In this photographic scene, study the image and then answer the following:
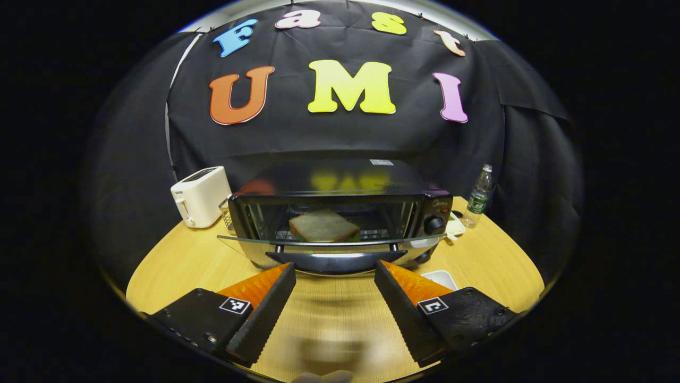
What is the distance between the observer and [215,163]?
1.977 feet

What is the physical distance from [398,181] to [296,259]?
0.200m

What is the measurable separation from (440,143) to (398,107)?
10.24 inches

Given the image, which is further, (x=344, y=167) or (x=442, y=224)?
(x=344, y=167)

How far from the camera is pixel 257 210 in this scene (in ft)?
0.858

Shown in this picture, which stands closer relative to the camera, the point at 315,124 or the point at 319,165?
the point at 319,165

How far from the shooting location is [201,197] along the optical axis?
1.240 ft

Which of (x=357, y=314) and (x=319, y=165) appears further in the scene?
(x=319, y=165)

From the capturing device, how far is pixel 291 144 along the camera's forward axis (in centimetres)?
60.8

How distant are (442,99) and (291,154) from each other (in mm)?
735

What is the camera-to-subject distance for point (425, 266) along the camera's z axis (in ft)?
1.014

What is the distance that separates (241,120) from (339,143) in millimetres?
425

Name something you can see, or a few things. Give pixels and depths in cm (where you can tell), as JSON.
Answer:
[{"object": "oven", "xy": [340, 215]}, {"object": "door handle", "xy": [333, 260], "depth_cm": 15.4}]

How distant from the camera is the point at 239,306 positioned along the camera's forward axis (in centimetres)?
6.1

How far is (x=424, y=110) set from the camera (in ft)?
1.870

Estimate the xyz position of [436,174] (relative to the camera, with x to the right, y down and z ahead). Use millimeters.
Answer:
(457, -110, 686)

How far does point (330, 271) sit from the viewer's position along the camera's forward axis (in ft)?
0.485

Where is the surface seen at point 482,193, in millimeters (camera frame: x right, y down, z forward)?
(414, -6, 356)
